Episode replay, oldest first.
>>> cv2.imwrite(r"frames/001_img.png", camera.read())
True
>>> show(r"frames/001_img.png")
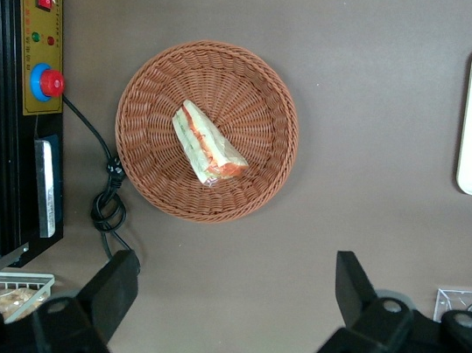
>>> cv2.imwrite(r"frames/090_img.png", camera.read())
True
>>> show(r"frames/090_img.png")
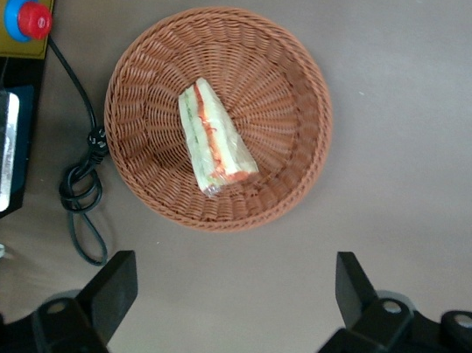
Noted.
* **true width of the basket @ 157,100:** 29 cm
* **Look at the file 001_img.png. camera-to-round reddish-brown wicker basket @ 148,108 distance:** 57 cm
